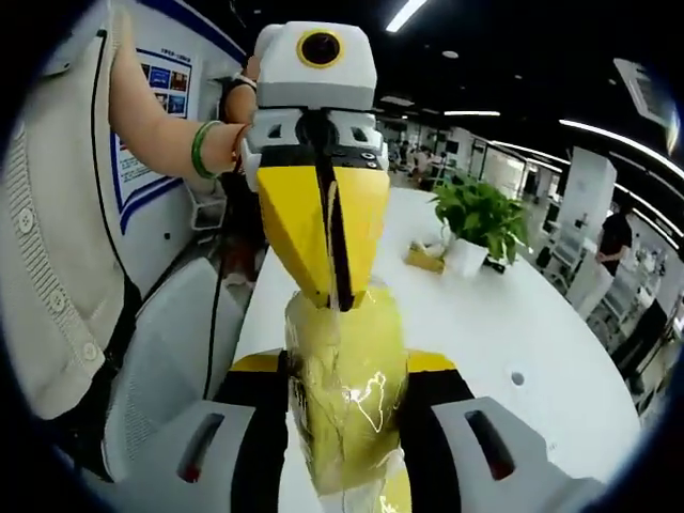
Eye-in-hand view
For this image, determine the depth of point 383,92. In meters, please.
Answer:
4.51
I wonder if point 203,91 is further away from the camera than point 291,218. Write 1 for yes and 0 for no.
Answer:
1
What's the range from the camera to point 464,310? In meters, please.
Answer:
0.55
